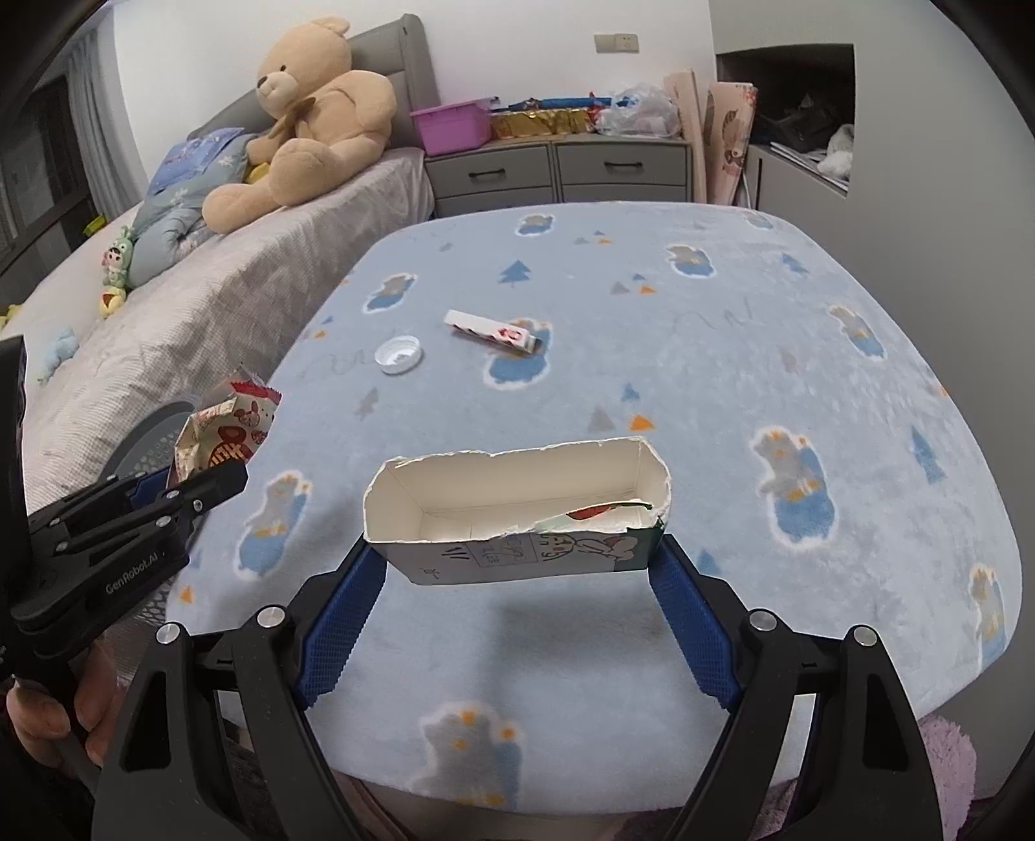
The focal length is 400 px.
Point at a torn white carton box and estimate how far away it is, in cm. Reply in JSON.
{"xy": [490, 497], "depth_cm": 12.3}
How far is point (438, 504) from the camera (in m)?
0.126
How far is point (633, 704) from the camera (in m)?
0.144
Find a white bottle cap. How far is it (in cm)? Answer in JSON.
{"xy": [400, 351], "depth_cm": 34.2}
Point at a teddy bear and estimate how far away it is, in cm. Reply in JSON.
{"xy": [317, 129], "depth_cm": 93.8}
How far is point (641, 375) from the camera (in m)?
0.280
